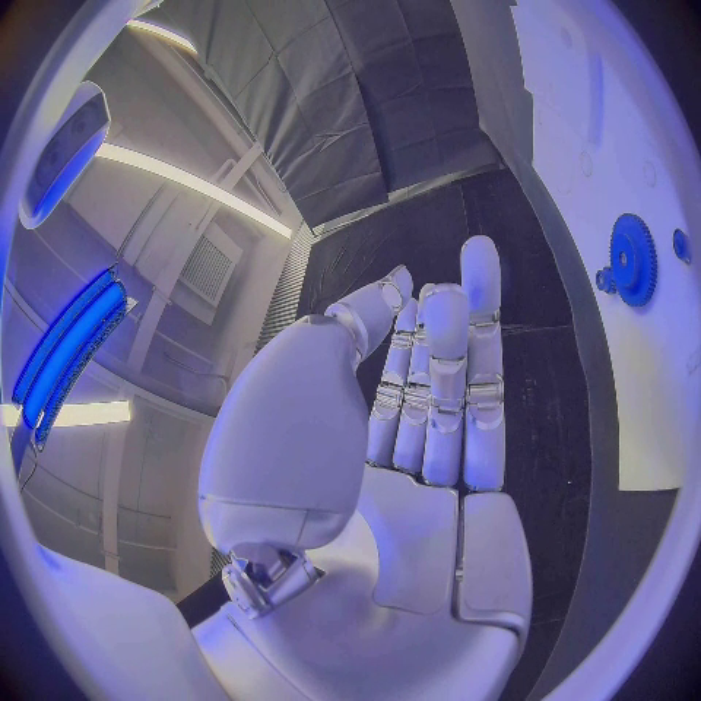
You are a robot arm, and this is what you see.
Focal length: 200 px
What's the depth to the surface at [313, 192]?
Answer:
40.3 in.
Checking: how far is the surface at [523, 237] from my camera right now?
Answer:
23.0 in.
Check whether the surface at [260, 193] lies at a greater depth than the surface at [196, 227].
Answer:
Yes.
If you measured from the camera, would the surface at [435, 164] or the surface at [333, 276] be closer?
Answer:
The surface at [435, 164].
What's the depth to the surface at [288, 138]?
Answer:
29.9 in.
